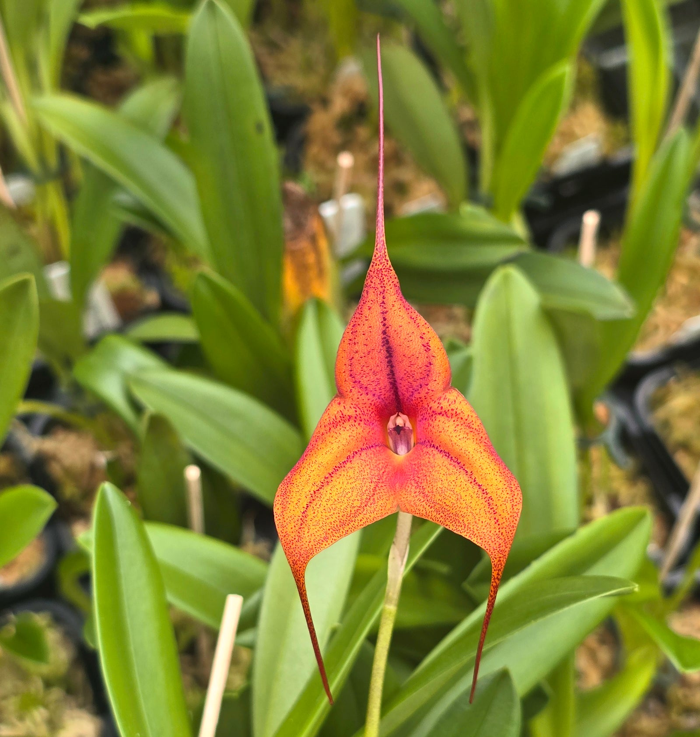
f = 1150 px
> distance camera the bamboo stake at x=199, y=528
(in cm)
roughly 34.6 cm
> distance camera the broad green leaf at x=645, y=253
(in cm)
roughly 38.4 cm
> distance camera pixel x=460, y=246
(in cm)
roughly 39.2 cm
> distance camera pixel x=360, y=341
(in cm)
roughly 22.6 cm
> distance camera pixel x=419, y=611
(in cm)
roughly 31.1 cm
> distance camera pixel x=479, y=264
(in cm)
roughly 38.7 cm
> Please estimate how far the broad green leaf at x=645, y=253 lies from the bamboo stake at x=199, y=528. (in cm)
roughly 17.2 cm
